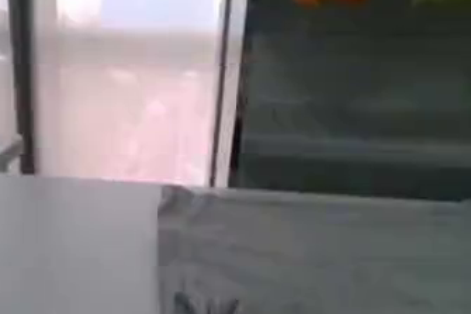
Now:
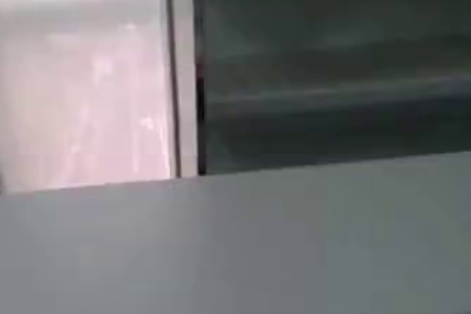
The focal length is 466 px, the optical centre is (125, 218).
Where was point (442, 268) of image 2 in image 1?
[418, 284]
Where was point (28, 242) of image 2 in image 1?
[55, 213]
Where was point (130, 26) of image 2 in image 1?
[185, 63]
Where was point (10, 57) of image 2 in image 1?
[69, 76]
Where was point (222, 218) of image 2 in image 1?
[230, 221]
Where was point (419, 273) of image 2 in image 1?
[396, 285]
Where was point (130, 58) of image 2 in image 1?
[180, 93]
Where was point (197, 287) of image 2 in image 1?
[194, 265]
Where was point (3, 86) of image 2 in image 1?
[58, 102]
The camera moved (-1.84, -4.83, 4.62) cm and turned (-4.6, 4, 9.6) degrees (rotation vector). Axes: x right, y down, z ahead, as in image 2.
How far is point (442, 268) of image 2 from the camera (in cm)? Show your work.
In image 1: (418, 284)
Lens distortion: small
Without the rotation = (418, 284) rotated by (4.6, -4, -9.6) degrees = (377, 200)
Disparity in y = 200 - 268 = -68 px
Pixels from centre = 200 - 218 = -18 px
Depth = (focal length · move down - pixels from centre · move ahead) / disparity = (466 · (-4.83) - (-18) · 4.62) / (-68) = (-2250.78 - (-83.16)) / (-68) = -2167.62 / (-68) = 31.9 cm
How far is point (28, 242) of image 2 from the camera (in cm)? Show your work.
In image 1: (55, 213)
Lens distortion: small
Without the rotation = (55, 213) rotated by (4.6, -4, -9.6) degrees = (18, 190)
Disparity in y = 190 - 242 = -52 px
Pixels from centre = 190 - 218 = -28 px
Depth = (focal length · move down - pixels from centre · move ahead) / disparity = (466 · (-4.83) - (-28) · 4.62) / (-52) = (-2250.78 - (-129.36)) / (-52) = -2121.42 / (-52) = 40.8 cm
